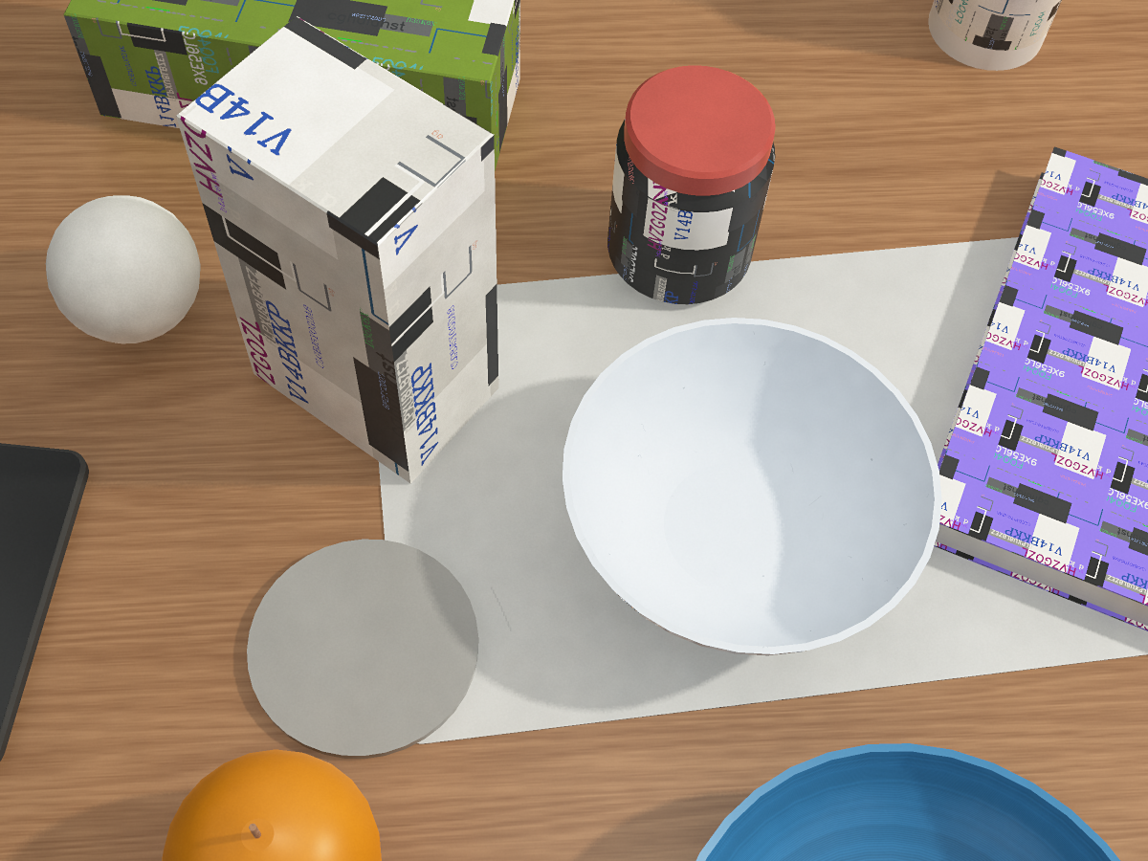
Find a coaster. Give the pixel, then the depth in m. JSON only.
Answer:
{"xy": [363, 649], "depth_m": 0.579}

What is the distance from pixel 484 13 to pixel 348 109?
194 mm

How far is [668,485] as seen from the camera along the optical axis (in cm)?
62.2

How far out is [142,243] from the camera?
0.608 meters

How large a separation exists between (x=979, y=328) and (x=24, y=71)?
19.99 inches

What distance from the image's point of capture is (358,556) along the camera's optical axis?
60.0cm

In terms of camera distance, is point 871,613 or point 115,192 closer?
point 871,613

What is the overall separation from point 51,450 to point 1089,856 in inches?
17.94

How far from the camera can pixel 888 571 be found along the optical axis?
0.575 meters

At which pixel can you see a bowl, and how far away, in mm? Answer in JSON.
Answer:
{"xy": [752, 486], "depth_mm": 624}

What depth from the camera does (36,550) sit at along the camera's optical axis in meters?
0.593

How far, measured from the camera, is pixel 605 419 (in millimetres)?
601

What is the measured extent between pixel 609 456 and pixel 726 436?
0.060 meters

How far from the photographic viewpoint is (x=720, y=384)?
24.65 inches

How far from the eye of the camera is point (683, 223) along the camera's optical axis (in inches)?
24.30

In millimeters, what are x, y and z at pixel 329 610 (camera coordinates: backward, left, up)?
(-587, 102, -75)

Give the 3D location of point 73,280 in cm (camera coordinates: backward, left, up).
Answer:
(-60.6, 21.6, 6.5)

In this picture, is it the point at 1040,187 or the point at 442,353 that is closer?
the point at 442,353
